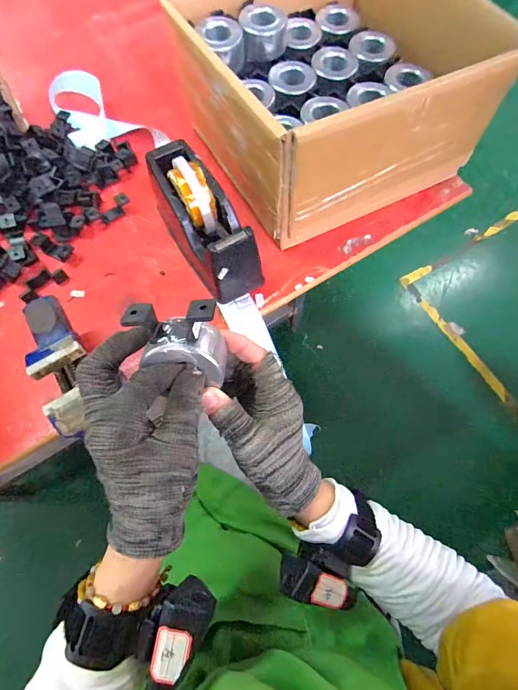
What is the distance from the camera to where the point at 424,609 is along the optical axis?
1.039 ft

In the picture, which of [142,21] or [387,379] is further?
[387,379]

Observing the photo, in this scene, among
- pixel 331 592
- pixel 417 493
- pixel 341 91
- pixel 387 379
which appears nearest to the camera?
pixel 331 592

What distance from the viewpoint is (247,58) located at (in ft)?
1.603

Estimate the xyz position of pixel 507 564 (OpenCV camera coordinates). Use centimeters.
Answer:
(67.1, 59.6, 98.5)

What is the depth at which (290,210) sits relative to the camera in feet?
1.442

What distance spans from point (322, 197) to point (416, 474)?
120.9 cm

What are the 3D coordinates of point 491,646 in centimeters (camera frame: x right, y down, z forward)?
(16.6, 21.6, 26.0)

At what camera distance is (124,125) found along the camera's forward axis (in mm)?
608

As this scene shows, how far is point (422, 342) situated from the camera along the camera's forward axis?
1.384 meters

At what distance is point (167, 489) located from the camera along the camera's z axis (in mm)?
231

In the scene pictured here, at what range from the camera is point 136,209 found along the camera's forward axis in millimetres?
560

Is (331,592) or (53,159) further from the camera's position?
(53,159)

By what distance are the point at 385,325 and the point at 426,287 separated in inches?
7.96

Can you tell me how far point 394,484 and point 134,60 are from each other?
58.63 inches

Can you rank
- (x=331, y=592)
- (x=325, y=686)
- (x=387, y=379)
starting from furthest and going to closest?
(x=387, y=379)
(x=331, y=592)
(x=325, y=686)

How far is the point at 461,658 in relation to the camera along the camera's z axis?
0.278m

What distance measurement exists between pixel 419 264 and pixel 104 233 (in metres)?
1.202

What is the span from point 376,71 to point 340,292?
104.9cm

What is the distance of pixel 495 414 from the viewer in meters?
1.239

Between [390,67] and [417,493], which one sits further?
[417,493]

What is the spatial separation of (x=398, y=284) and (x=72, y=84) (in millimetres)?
1158

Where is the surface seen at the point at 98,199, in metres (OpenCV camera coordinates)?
(-0.243, -0.221, 0.552)
